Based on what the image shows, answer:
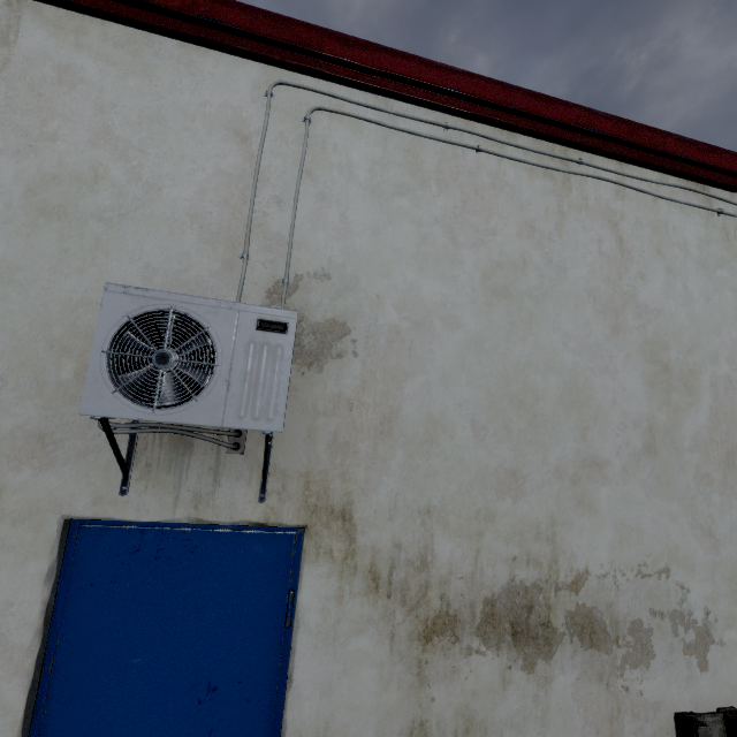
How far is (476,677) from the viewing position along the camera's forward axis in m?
2.05

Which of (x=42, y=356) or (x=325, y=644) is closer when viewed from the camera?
(x=42, y=356)

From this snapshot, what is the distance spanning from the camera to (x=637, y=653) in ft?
7.47

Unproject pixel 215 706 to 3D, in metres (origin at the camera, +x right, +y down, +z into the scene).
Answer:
(-0.76, 1.69, 1.84)

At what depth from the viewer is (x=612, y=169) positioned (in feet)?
8.56

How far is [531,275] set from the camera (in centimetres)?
240

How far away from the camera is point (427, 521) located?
2092 mm

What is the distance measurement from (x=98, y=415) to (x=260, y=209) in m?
1.34

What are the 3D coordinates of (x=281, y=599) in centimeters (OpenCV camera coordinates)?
(-46, 123, 196)

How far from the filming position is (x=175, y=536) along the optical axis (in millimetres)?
1885

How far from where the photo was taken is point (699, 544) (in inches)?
96.7

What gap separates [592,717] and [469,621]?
0.99m

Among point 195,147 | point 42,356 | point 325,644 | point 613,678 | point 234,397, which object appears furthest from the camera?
point 613,678

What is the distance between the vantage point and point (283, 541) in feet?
6.52

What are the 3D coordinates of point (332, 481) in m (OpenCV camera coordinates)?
(-0.20, 0.62, 2.01)

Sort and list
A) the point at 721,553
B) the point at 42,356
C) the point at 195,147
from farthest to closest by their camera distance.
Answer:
the point at 721,553 → the point at 195,147 → the point at 42,356

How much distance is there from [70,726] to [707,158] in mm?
5149

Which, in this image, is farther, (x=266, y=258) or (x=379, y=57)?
(x=379, y=57)

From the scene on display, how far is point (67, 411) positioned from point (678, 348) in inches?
147

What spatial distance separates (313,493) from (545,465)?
142cm

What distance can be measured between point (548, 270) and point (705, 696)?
2.90m

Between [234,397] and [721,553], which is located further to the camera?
[721,553]

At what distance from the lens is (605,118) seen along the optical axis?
2.56 metres
